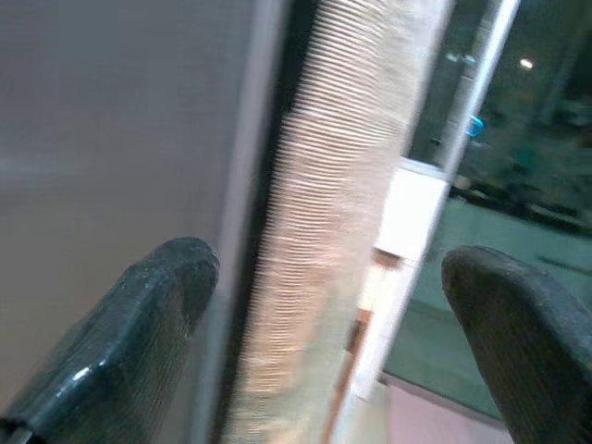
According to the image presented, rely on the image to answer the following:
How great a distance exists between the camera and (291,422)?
0.582 feet

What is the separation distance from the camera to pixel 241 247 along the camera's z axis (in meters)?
0.14

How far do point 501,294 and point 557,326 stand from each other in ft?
0.05

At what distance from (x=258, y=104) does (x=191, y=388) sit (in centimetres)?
12.1

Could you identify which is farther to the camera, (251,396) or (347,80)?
(251,396)

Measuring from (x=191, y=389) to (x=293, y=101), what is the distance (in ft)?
0.41

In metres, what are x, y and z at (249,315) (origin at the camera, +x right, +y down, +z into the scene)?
(-0.017, 0.036, 0.145)

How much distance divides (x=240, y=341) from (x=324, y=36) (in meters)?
0.11

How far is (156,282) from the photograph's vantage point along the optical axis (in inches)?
2.74

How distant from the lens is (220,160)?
12.6 cm

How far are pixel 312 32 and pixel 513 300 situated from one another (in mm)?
90

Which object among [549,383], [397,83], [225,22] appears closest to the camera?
[549,383]

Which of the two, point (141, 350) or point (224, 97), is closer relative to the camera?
point (141, 350)

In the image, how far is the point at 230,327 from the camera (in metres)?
0.15

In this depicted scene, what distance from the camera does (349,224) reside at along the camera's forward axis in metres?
0.15

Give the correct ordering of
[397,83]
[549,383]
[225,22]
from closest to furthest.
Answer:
[549,383], [225,22], [397,83]

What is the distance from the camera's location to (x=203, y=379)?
158 millimetres

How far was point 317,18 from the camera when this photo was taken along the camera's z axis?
11.1 cm

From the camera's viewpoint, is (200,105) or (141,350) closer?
(141,350)

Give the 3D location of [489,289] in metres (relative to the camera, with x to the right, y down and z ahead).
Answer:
(0.041, 0.014, 0.079)

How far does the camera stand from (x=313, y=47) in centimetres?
11.3

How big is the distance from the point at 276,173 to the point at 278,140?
1.1 cm

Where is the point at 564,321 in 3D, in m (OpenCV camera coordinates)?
(0.045, 0.016, 0.061)
